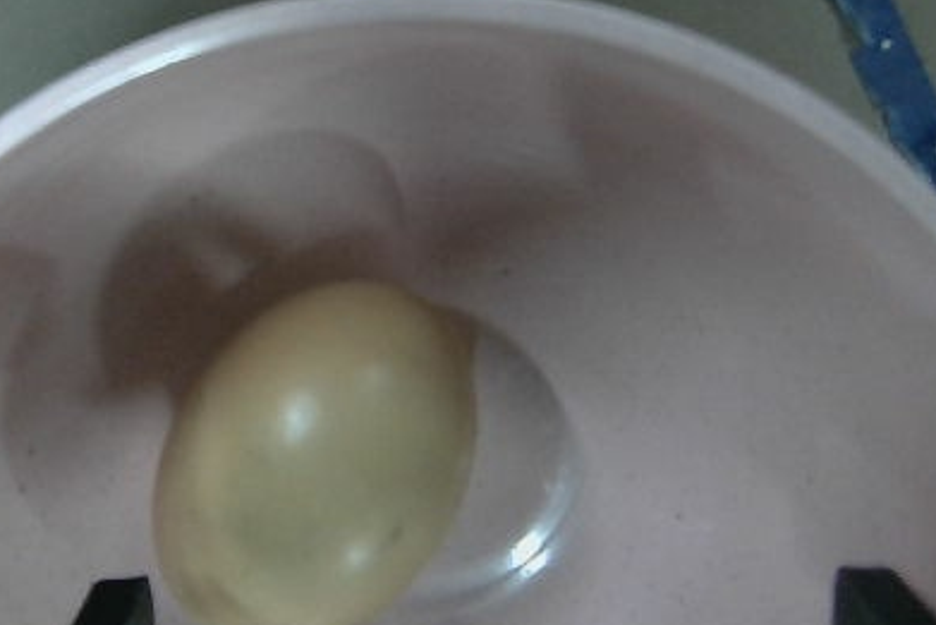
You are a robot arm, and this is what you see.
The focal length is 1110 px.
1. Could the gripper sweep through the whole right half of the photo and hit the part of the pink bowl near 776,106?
yes
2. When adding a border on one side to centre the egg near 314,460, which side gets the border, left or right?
left
